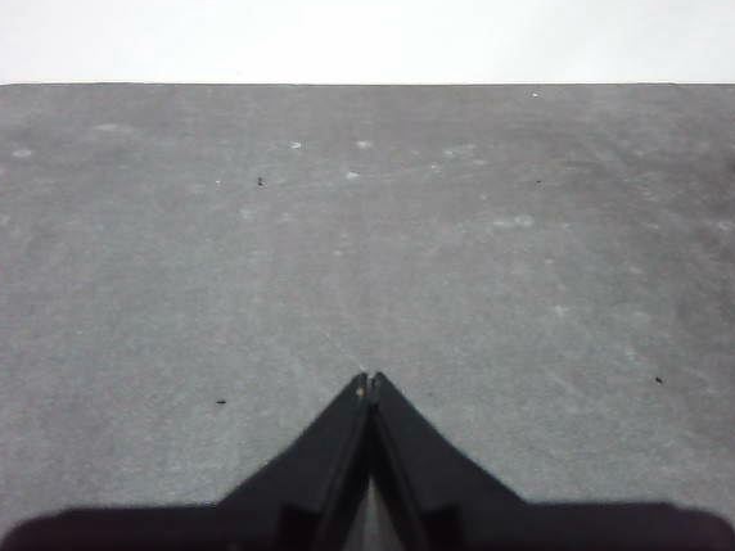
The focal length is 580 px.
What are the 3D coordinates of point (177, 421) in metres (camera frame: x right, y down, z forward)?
(-0.085, 0.066, 0.264)

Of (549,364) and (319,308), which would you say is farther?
(319,308)

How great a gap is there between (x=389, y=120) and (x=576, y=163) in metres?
0.193

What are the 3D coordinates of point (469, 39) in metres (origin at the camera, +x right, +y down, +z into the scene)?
(0.118, -0.274, 0.677)

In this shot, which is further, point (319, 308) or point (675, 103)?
point (675, 103)

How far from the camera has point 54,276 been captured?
0.355m

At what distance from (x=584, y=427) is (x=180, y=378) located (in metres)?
0.193

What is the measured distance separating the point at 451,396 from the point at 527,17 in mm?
545

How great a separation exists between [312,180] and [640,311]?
267 mm

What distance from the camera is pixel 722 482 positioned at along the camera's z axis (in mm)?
247

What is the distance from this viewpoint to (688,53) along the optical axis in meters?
0.718

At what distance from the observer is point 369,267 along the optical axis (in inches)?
14.70

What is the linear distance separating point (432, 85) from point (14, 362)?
0.556 meters

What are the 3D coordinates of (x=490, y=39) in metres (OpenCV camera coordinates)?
(0.143, -0.276, 0.681)

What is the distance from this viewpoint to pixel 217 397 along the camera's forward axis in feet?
0.907

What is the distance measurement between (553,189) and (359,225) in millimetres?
172

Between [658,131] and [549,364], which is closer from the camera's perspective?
[549,364]

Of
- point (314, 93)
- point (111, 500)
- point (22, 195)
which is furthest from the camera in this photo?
point (314, 93)

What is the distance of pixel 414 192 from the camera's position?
46.9 centimetres

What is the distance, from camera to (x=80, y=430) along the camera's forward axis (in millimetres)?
258

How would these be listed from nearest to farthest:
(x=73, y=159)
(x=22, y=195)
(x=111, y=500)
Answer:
(x=111, y=500) → (x=22, y=195) → (x=73, y=159)

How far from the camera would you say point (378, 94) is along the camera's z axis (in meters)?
0.671

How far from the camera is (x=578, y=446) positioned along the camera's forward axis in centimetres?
26.0
